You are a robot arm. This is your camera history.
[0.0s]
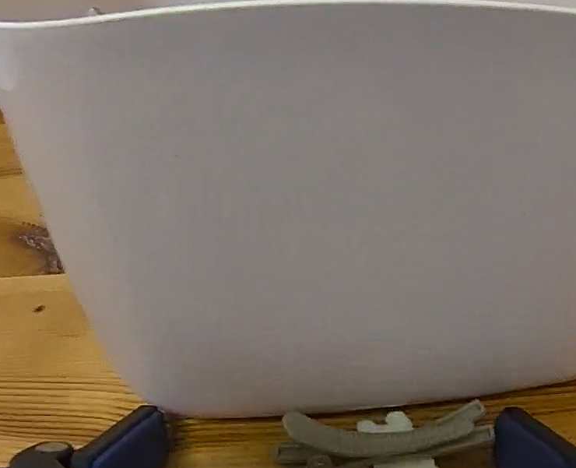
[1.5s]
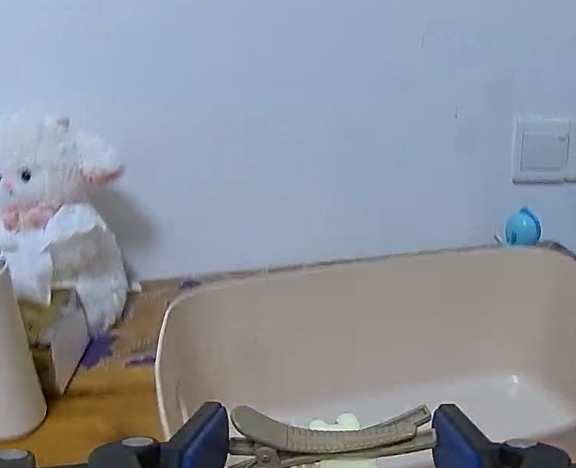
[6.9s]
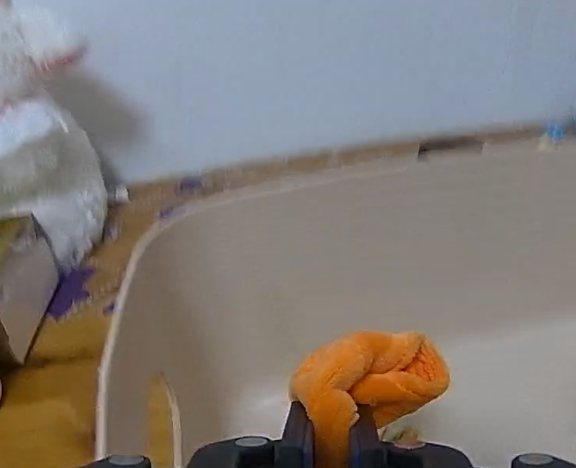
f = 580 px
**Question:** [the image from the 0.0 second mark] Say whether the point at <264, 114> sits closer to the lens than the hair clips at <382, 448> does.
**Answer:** Yes

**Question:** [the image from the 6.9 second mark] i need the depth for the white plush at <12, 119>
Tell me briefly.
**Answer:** Approximately 38.6 centimeters.

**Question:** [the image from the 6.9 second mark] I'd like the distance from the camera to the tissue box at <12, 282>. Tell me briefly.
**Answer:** About 35.2 centimeters.

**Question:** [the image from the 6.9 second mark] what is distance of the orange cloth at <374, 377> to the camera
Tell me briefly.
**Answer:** The depth is 14.5 centimeters.

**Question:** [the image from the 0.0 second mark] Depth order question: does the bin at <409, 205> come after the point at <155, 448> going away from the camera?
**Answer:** No

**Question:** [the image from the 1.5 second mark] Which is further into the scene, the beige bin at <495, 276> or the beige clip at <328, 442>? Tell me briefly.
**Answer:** It would be the beige bin.

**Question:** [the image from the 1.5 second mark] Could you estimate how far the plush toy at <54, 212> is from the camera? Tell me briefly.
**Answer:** 54.4 centimeters, roughly.

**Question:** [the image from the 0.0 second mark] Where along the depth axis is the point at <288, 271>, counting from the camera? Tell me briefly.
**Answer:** Close to 11.2 centimeters.

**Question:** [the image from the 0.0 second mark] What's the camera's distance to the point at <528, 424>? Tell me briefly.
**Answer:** Around 11.9 centimeters.

